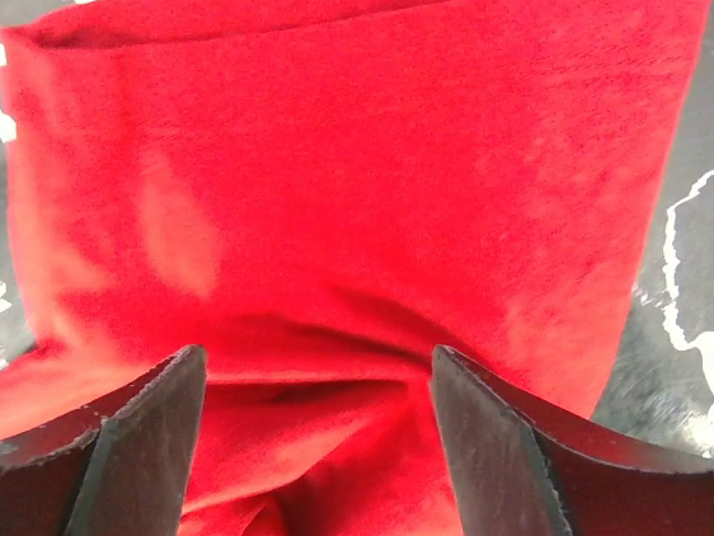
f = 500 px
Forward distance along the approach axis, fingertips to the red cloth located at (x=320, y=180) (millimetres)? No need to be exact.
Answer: 39mm
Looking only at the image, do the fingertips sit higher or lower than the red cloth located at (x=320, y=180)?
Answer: lower
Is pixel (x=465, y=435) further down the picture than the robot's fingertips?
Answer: yes
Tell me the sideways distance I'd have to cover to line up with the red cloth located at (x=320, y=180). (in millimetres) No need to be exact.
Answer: right: 2mm
